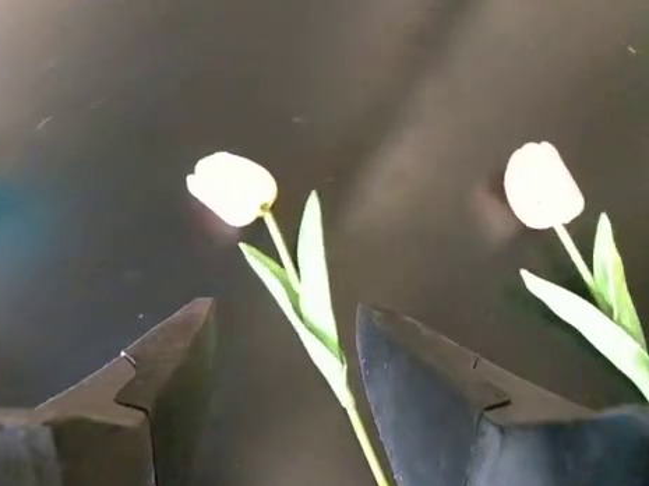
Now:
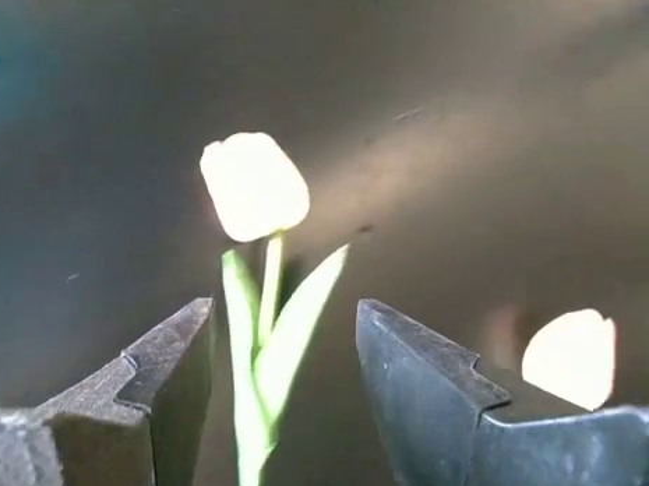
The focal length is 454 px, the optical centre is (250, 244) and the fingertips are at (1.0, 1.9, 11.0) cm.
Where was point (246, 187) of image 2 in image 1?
[227, 190]
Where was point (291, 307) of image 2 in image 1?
[302, 257]
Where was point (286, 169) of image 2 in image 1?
[249, 165]
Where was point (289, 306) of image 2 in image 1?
[300, 257]
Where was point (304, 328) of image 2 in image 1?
[322, 274]
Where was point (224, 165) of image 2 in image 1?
[205, 183]
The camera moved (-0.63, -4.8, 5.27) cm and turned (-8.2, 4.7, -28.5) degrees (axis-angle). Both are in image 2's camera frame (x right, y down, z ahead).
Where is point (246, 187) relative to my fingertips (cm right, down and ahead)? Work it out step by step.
Match in image 1: (227, 190)
Lens distortion: small
With the camera's turn undone = (227, 190) rotated by (8.2, -4.7, 28.5) degrees = (236, 111)
Disparity in y = 111 − 187 = -76 px
Pixels from centre = 111 − 244 = -133 px
Depth = (focal length × move down − pixels from centre × move ahead) ÷ disparity = (454 × (-4.8) − (-133) × 5.27) ÷ (-76) = (-2179.2 − (-700.91)) ÷ (-76) = -1478.29 ÷ (-76) = 19.5 cm
Right of the camera = (x − centre x) × depth ÷ focal length = (246 − 250) × 19.5 ÷ 454 = -0.2 cm
Down from the camera = (y − centre y) × depth ÷ focal length = (187 − 244) × 19.5 ÷ 454 = -2.4 cm
From the fingertips = (right, down, depth) − fingertips = (-0.2, -2.4, 19.5) − (1.0, 1.9, 11.0) = (-1.2, -4.3, 8.5) cm
Between the fingers? no
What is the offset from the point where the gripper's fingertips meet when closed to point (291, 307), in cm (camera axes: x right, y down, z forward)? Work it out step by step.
Match in image 1: (302, 257)
Lens distortion: small
With the camera's turn undone = (302, 257) rotated by (8.2, -4.7, 28.5) degrees = (269, 209)
Disparity in y = 209 − 307 = -98 px
Pixels from centre = 209 − 244 = -35 px
Depth = (focal length × move down − pixels from centre × move ahead) ÷ disparity = (454 × (-4.8) − (-35) × 5.27) ÷ (-98) = (-2179.2 − (-184.45)) ÷ (-98) = -1994.75 ÷ (-98) = 20.4 cm
Right of the camera = (x − centre x) × depth ÷ focal length = (291 − 250) × 20.4 ÷ 454 = 1.8 cm
Down from the camera = (y − centre y) × depth ÷ focal length = (307 − 244) × 20.4 ÷ 454 = 2.8 cm
From the fingertips = (right, down, depth) − fingertips = (1.8, 2.8, 20.4) − (1.0, 1.9, 11.0) = (0.8, 0.9, 9.4) cm
Between the fingers? no
